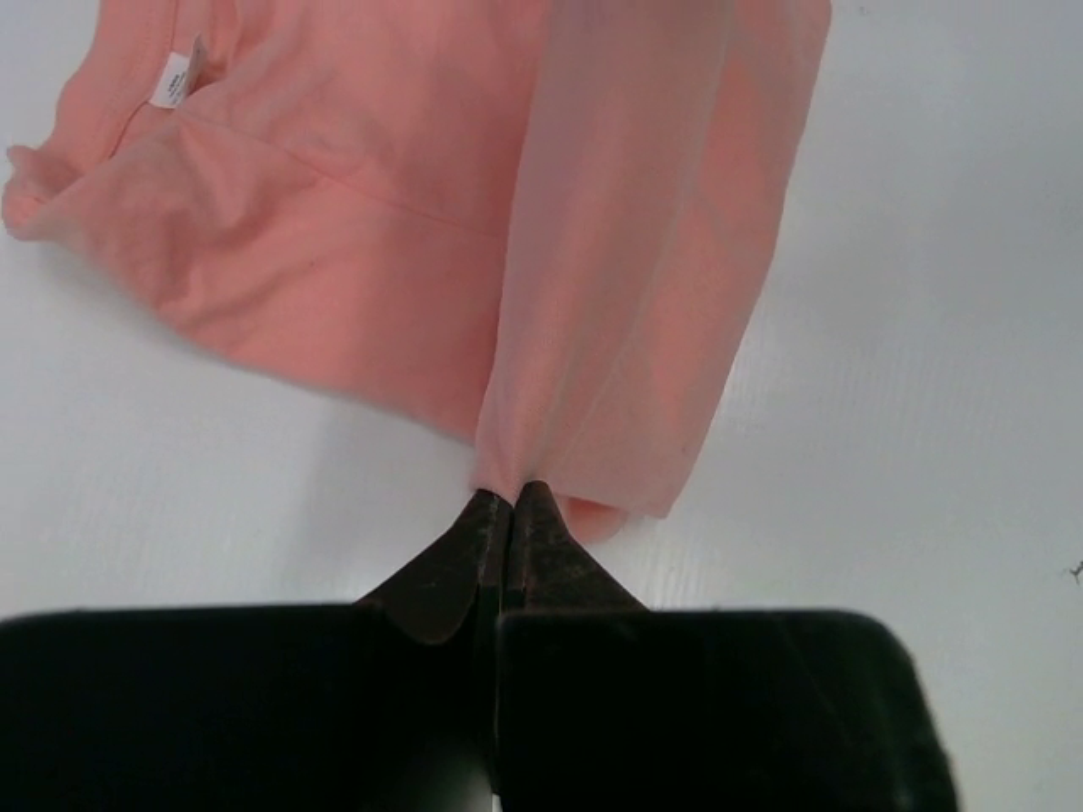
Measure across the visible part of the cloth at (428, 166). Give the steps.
Physical size ≈ 29.0 cm
Endpoints: (94, 43), (759, 288)
Apparent size = √((759 − 94)² + (288 − 43)²) = 709 px
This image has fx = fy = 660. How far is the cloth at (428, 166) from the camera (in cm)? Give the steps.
Depth = focal length × physical size ÷ apparent size = 660 × 29.0 ÷ 709 = 27.0 cm
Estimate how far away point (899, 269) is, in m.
0.314
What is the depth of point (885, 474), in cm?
30.7
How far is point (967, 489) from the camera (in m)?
0.313
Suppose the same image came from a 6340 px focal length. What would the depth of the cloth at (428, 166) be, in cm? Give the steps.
Depth = focal length × physical size ÷ apparent size = 6340 × 29.0 ÷ 709 = 259.3 cm
